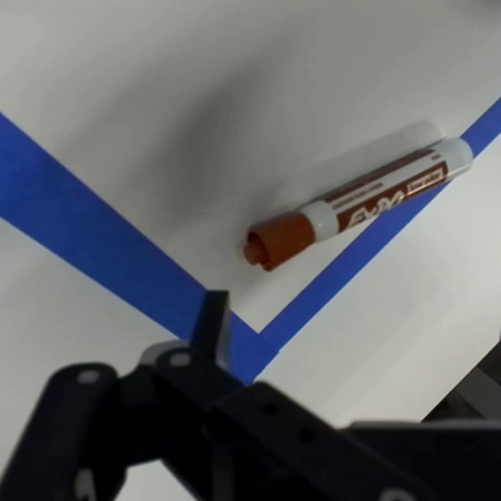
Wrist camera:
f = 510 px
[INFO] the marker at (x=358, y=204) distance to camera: 22 centimetres.
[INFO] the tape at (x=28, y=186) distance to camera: 15 centimetres.
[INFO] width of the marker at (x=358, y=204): 2 centimetres.
